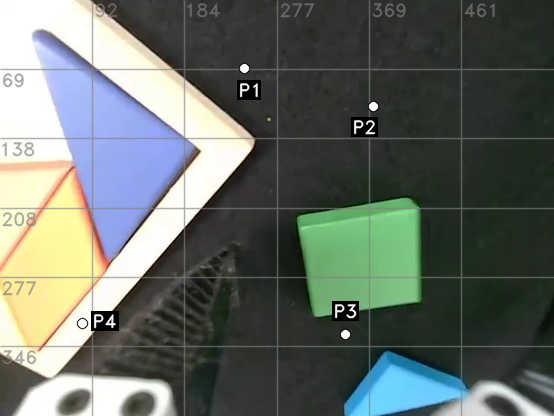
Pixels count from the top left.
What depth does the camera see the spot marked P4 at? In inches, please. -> The spot marked P4 has a depth from the camera of 5.4 inches.
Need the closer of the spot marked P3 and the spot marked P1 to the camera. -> Of the spot marked P3 and the spot marked P1, the one in front from the camera's view is the spot marked P1.
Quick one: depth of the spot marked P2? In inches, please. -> The camera is separated from the spot marked P2 by 4.4 inches.
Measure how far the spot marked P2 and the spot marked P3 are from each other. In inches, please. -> The 3D distance between the spot marked P2 and the spot marked P3 comes to 3.3 inches.
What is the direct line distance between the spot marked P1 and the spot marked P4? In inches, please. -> The Euclidean distance from the spot marked P1 to the spot marked P4 measures 4.0 inches.
